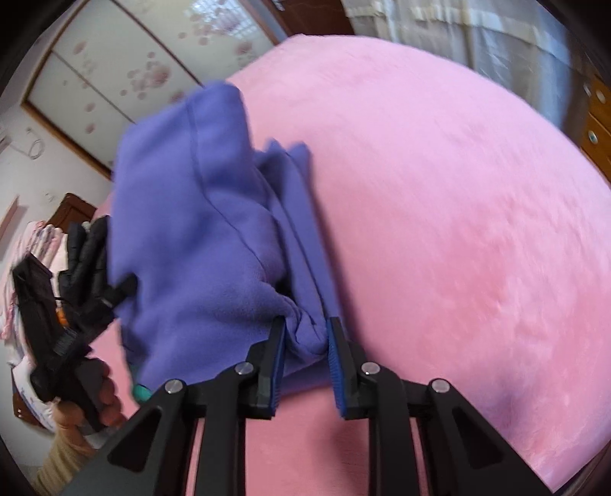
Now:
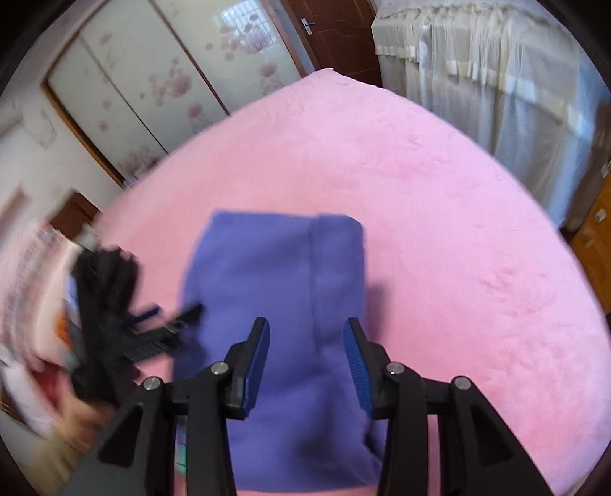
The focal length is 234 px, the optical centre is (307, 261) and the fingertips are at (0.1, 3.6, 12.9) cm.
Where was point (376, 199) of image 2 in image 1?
[332, 102]
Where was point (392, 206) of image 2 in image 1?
[348, 102]
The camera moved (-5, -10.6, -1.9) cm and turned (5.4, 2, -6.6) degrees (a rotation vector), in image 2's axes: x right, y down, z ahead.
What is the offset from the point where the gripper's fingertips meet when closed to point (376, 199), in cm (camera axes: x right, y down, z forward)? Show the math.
Same point in image 1: (332, 102)
Lens distortion: too large to triangulate
Estimated depth: about 32.1 cm
Right of the camera: about 10.1 cm
Down from the camera: about -8.9 cm
From the fingertips = (right, down, depth) - fingertips = (10.1, -8.9, 32.1) - (0.1, 3.6, 12.9) = (10.0, -12.5, 19.2) cm
Would closing now pinch that exact spot? no
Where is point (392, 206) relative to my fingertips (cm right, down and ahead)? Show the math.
Same point in image 1: (348, 102)
Lens distortion: too large to triangulate
Estimated depth: about 30.3 cm
Right of the camera: about 11.9 cm
Down from the camera: about -7.6 cm
From the fingertips = (right, down, depth) - fingertips = (11.9, -7.6, 30.3) - (0.1, 3.6, 12.9) = (11.8, -11.2, 17.4) cm
Would closing now pinch that exact spot? no
